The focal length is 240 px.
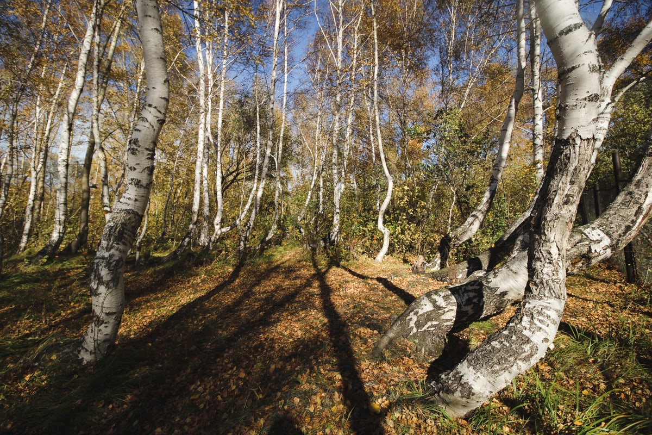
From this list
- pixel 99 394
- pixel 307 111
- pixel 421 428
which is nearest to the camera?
pixel 421 428

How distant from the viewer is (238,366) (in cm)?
310

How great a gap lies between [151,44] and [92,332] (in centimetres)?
354

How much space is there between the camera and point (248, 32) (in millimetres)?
8297

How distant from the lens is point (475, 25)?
9.71 meters

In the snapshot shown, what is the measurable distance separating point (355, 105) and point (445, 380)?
35.3ft

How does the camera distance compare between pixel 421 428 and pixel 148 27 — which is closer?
pixel 421 428

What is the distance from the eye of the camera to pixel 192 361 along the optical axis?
3.22 meters

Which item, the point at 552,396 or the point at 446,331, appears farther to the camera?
the point at 446,331

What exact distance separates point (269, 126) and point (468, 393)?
29.4ft

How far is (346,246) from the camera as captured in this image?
891cm

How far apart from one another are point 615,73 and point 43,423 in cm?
780

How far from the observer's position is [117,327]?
2.94m

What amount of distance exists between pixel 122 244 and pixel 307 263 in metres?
5.95

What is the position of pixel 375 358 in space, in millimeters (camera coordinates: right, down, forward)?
(607, 1734, 2977)

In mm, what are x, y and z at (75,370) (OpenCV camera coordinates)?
(-2893, 1762, 2787)

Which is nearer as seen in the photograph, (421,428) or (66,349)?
(421,428)

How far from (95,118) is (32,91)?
5.75 m

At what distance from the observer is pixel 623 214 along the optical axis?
8.46 ft

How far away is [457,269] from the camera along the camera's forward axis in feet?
18.0

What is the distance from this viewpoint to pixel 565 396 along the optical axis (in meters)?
2.21

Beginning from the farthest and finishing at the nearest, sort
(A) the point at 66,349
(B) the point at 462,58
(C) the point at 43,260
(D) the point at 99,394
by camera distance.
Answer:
(B) the point at 462,58
(C) the point at 43,260
(A) the point at 66,349
(D) the point at 99,394

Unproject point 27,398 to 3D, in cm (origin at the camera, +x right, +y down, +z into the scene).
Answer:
(-303, 184, 245)
